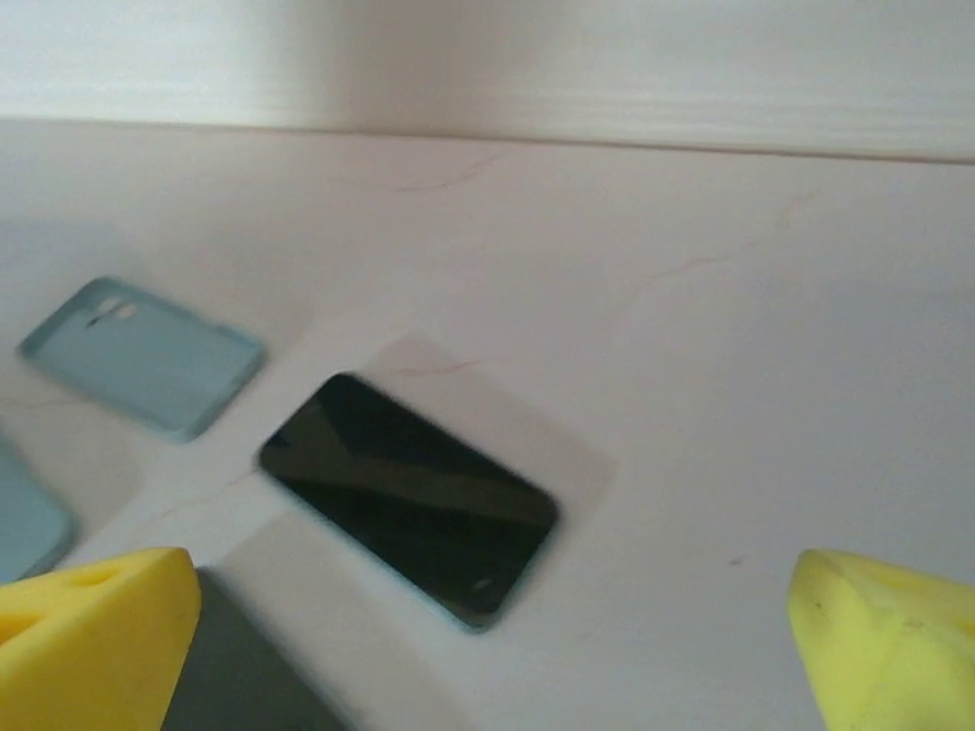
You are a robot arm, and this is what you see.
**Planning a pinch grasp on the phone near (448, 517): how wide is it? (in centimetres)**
around 7 centimetres

